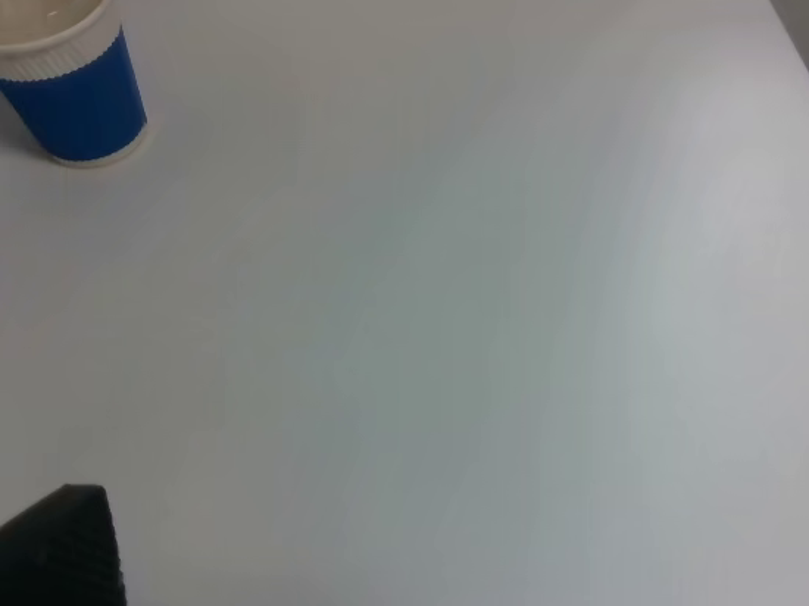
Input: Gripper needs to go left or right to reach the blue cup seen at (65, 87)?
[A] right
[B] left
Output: B
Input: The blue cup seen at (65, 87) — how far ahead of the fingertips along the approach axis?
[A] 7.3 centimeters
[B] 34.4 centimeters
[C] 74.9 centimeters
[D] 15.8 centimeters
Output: B
